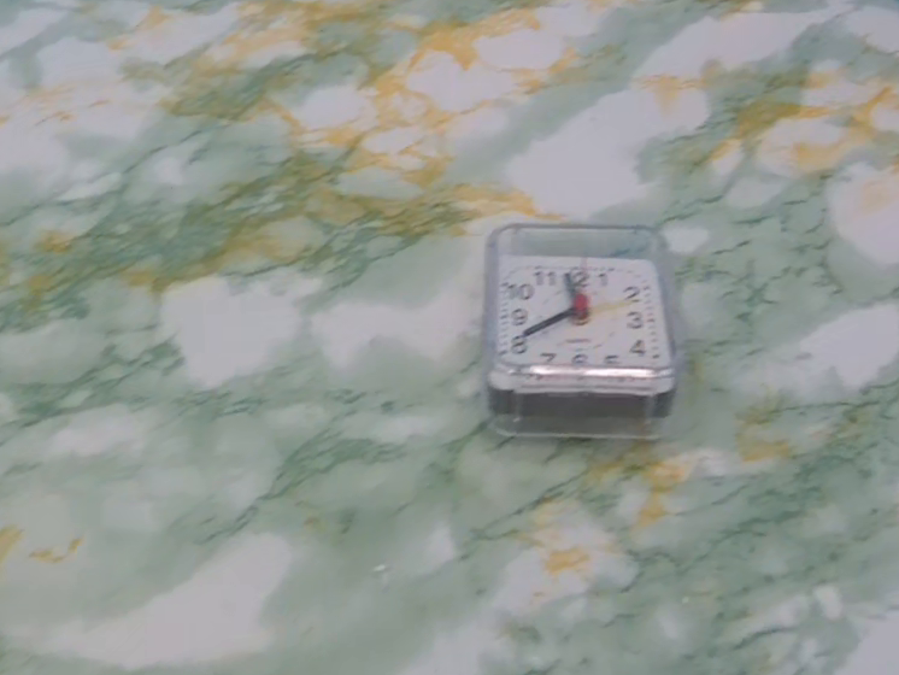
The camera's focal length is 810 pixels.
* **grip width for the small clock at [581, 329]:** 6 centimeters.
